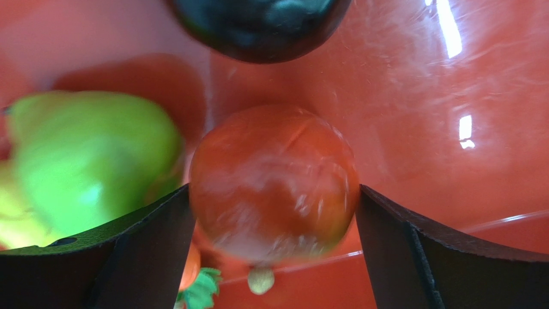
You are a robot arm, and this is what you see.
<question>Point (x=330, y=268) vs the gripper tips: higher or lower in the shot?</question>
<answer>Lower.</answer>
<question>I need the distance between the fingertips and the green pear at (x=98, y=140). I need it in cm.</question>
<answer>About 8.5 cm.</answer>
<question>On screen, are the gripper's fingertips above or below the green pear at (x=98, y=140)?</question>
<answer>Below.</answer>
